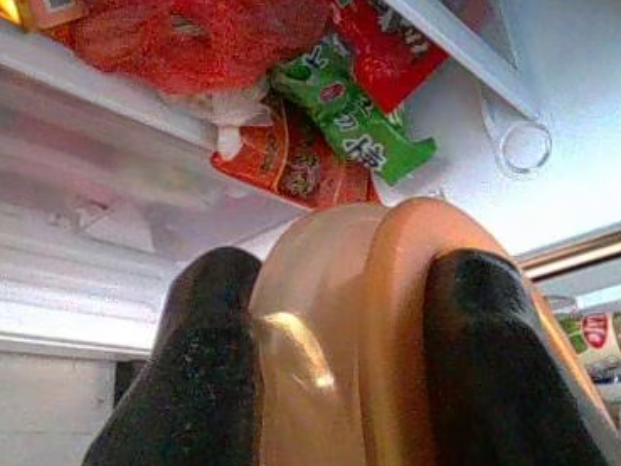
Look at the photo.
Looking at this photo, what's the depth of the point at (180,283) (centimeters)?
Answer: around 9 centimeters
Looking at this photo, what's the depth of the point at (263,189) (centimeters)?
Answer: around 64 centimeters
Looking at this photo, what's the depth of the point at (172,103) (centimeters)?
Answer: around 56 centimeters
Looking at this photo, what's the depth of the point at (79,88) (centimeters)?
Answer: around 52 centimeters
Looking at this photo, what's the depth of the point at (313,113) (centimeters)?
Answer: around 61 centimeters
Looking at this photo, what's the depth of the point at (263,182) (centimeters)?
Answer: around 64 centimeters
